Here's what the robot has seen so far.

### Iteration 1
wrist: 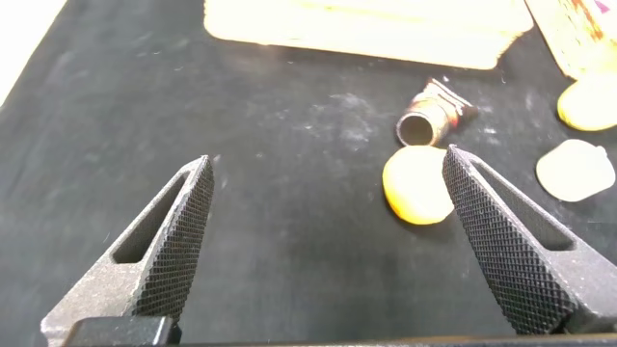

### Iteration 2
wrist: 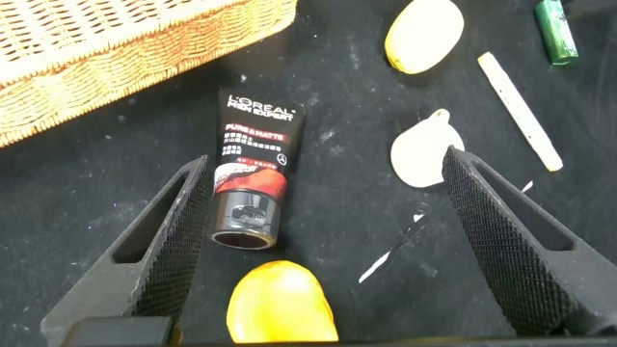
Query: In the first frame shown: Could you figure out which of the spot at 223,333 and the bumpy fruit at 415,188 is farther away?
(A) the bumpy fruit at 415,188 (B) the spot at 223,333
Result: (A)
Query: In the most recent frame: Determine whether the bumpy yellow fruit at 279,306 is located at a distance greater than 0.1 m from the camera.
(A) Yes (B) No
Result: (A)
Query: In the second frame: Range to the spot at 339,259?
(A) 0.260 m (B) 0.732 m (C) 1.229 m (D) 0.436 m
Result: (A)
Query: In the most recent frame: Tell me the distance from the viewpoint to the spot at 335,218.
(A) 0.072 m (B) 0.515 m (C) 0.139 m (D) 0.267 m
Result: (D)
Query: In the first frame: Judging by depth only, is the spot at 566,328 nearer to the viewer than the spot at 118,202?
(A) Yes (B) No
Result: (A)
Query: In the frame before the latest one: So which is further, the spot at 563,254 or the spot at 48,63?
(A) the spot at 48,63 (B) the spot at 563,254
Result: (A)
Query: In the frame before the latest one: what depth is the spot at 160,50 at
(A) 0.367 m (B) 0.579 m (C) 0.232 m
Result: (A)
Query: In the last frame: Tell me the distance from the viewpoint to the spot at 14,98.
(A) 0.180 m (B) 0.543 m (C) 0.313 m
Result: (A)
